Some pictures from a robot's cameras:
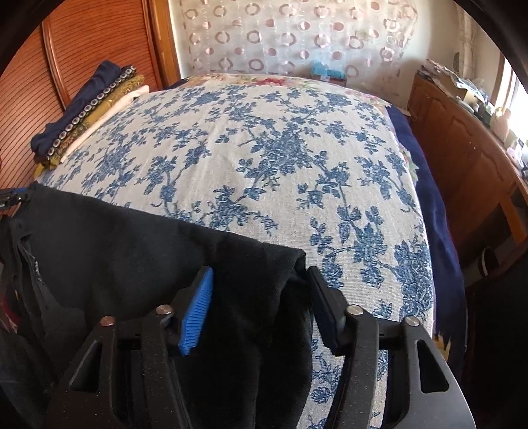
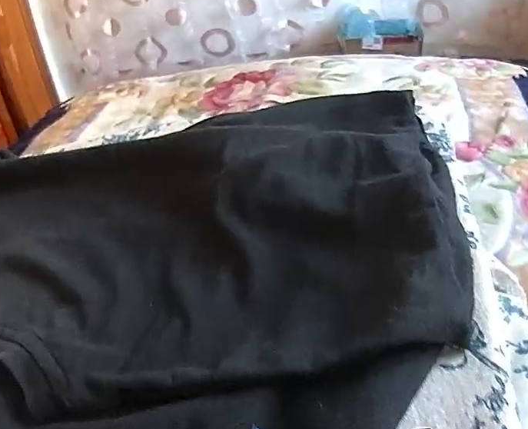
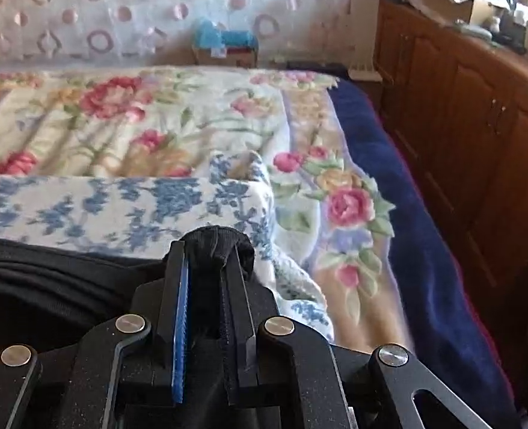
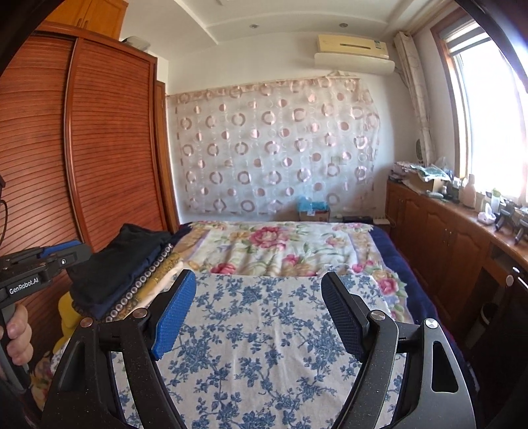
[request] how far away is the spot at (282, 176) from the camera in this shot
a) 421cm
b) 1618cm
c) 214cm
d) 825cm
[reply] c
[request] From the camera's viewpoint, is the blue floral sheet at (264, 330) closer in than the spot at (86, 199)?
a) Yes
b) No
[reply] a
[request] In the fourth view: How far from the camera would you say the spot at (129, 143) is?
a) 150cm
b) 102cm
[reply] b
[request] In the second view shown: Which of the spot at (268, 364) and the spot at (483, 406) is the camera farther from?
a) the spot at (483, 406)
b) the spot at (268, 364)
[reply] b
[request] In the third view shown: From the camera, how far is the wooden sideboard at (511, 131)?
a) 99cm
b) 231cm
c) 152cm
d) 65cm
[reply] a
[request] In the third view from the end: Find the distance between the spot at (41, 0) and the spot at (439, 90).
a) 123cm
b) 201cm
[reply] b
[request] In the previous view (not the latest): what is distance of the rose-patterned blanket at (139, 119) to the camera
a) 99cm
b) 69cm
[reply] a
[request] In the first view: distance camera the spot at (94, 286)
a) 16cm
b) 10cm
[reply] b
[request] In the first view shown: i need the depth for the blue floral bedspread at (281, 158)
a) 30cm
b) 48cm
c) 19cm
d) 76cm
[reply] c
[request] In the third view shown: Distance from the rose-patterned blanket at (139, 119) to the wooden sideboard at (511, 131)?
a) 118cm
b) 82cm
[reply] a
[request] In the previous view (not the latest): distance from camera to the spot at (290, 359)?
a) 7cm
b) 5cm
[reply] a
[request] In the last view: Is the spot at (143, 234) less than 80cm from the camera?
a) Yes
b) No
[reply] a
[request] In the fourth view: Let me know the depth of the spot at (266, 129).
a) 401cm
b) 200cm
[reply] b
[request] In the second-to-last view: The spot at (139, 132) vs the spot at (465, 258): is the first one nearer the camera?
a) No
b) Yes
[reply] b
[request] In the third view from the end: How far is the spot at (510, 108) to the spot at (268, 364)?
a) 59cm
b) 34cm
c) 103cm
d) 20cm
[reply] c
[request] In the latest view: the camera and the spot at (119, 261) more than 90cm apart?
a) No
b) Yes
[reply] a
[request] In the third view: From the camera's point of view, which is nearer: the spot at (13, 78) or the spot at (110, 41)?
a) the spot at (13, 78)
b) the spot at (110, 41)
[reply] a
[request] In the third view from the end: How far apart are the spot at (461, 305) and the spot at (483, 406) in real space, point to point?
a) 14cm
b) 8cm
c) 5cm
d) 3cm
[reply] c
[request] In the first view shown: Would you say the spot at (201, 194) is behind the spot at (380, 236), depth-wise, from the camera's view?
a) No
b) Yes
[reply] b
